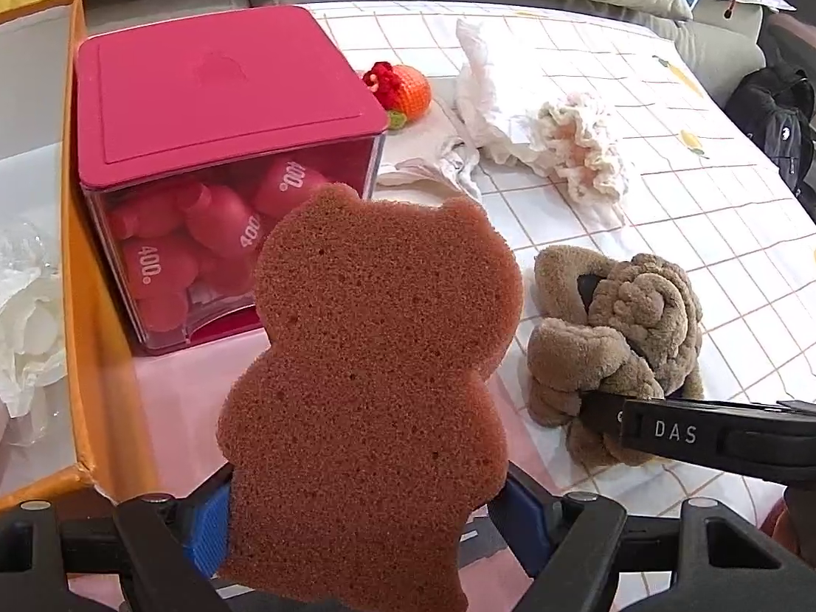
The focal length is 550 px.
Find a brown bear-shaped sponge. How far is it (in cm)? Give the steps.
Location: (372, 380)
Endpoints: (326, 600), (418, 205)
Size in the image = √((418 − 326)² + (600 − 205)²) = 406 px
Real size ≈ 10.3 cm
Distance from the camera = focal length × real size / size in the image = 550 × 10.3 / 406 = 14.0 cm
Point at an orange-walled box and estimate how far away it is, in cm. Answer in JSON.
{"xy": [77, 262], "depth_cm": 15.8}
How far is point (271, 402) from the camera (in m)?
0.131
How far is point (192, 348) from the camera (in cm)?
27.1
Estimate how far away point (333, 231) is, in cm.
14.1
